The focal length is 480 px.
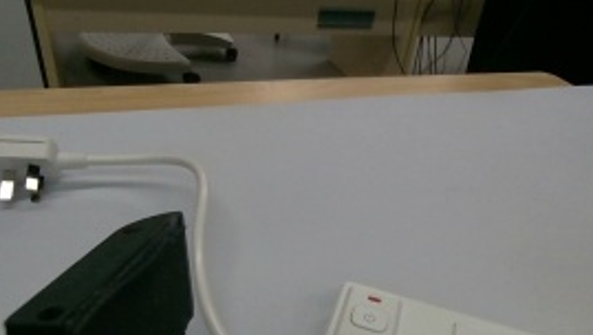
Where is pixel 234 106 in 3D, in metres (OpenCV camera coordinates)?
(-0.057, -0.057, 0.470)

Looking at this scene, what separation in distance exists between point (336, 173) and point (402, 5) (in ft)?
4.816

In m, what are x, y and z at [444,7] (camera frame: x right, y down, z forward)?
(0.543, -0.584, 1.745)

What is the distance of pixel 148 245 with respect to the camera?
79 mm

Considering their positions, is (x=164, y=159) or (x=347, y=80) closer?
(x=164, y=159)

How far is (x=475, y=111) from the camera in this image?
20.94 inches

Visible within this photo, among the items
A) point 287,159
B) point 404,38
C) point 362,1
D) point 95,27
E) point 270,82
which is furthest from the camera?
point 404,38

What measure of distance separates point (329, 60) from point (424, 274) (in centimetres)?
210.3

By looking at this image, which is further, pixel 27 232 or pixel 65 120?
pixel 65 120

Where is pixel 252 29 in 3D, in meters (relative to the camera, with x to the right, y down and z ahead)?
(-0.135, -0.438, 1.593)

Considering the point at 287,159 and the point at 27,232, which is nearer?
the point at 27,232

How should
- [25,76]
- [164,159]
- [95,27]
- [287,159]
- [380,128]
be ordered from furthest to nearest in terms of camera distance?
[95,27]
[25,76]
[380,128]
[287,159]
[164,159]

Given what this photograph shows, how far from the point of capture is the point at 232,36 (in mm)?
2416

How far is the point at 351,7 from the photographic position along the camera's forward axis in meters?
1.650

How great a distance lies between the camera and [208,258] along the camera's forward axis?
0.295 meters

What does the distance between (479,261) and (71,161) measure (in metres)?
0.280

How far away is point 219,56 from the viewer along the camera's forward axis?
218.4 cm

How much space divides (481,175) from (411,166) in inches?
2.58

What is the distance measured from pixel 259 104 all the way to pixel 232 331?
27.1 cm

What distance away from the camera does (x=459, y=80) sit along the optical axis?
2.194ft

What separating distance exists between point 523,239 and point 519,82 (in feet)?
1.392

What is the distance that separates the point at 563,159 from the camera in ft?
1.503

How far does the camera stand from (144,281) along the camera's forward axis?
0.075 meters
